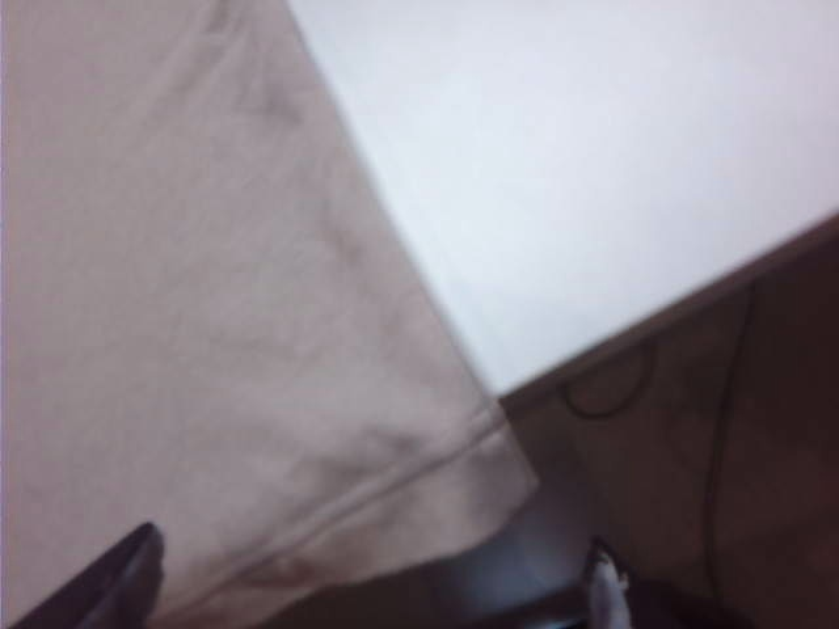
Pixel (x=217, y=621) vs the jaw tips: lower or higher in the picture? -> lower
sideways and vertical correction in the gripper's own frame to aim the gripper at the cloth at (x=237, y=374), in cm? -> left by 4.9, down by 2.7
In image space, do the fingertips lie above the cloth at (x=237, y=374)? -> no
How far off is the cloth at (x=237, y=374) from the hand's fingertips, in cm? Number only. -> 9.8
